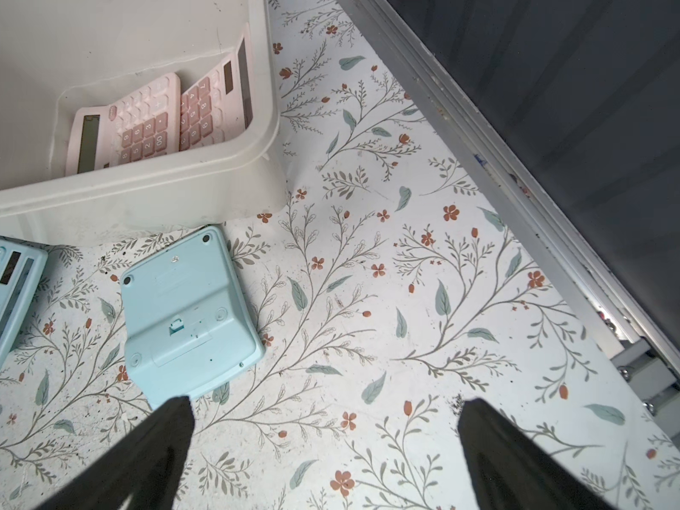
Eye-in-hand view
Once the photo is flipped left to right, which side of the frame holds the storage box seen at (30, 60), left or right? Right
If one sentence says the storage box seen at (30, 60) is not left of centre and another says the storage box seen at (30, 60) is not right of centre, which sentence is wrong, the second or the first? The first
